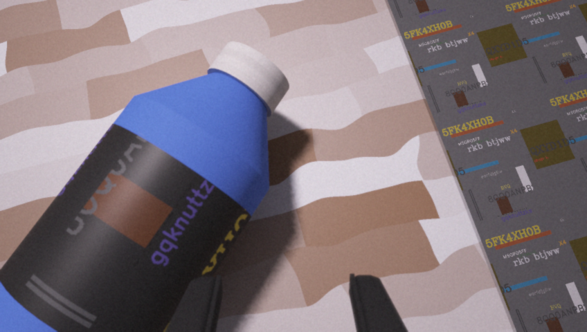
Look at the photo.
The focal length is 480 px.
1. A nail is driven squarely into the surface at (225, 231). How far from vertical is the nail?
about 69 deg
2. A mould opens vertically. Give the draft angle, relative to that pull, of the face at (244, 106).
about 43 deg
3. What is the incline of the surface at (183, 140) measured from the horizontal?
about 9 deg
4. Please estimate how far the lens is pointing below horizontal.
about 74 deg
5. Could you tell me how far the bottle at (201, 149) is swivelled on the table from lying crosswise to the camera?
about 58 deg
